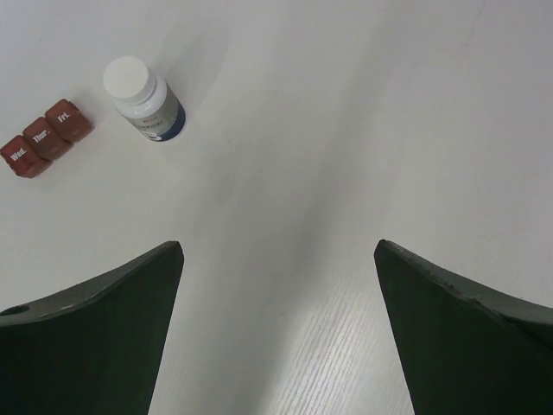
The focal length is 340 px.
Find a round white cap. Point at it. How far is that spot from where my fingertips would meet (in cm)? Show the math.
Where the fingertips would meet: pixel (277, 247), depth ≈ 14.9 cm
Round white cap: pixel (130, 82), depth ≈ 27.5 cm
Ahead = object depth - fingertip depth = 27.5 - 14.9 = 12.6 cm
Right of the fingertips ≈ -12.2 cm
Down from the fingertips ≈ -12.1 cm
Total distance = √(ahead² + right² + down²) = √(12.6² + (-12.2)² + (-12.1)²) = 21.3 cm
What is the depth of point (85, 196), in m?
0.35
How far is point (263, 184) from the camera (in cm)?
34.2
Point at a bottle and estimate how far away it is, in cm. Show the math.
Location: (144, 99)
Edge pixels: (109, 63), (178, 132)
Size in pixels = √((178 - 109)² + (132 - 63)²) = 98 px
True size ≈ 8.8 cm
Distance from the camera = focal length × true size / size in pixels = 340 × 8.8 / 98 = 30.5 cm
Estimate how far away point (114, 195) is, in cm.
34.6
